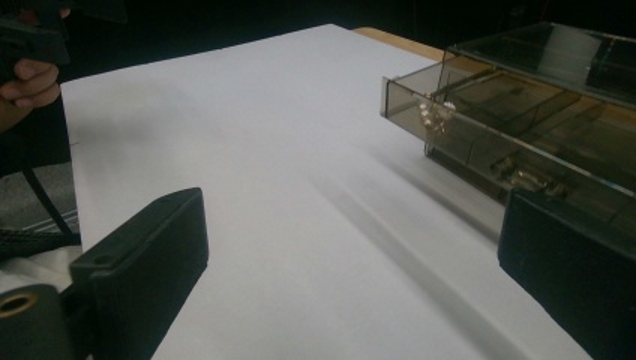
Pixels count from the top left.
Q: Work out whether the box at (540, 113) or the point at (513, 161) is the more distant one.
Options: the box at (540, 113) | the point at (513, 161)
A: the box at (540, 113)
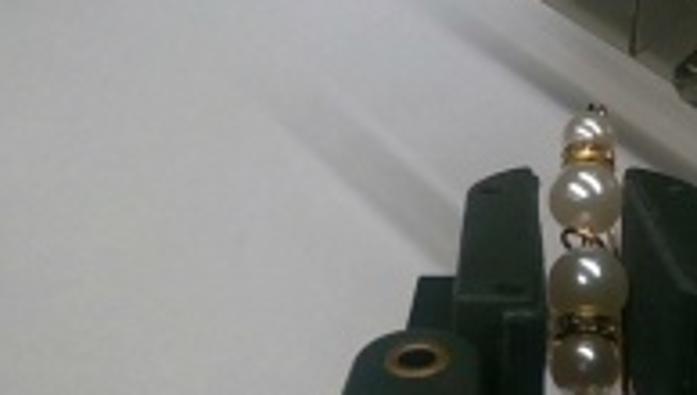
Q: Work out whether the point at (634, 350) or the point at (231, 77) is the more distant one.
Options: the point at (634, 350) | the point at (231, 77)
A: the point at (231, 77)
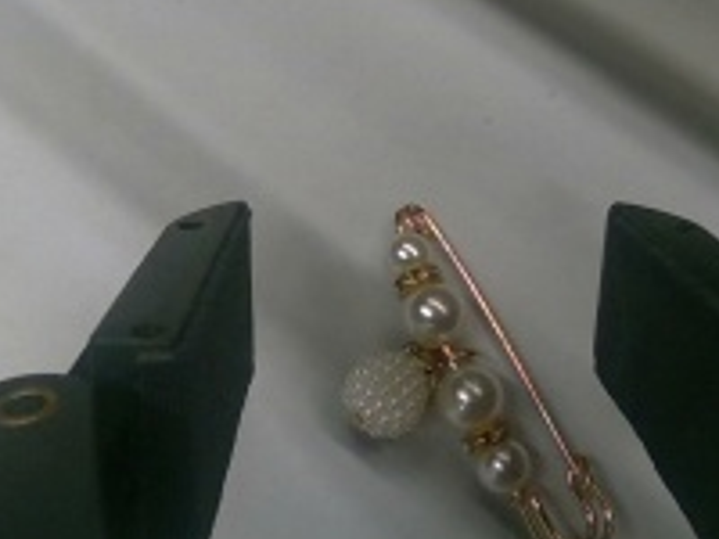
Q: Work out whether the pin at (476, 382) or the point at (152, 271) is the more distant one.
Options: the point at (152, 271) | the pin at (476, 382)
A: the pin at (476, 382)
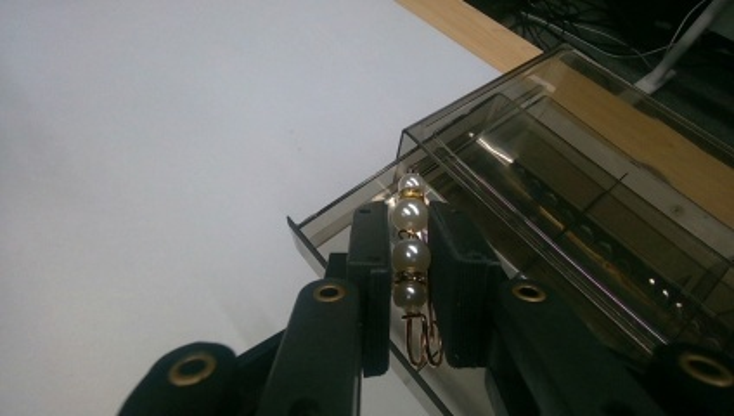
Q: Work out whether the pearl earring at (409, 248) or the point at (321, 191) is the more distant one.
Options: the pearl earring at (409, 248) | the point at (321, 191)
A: the point at (321, 191)
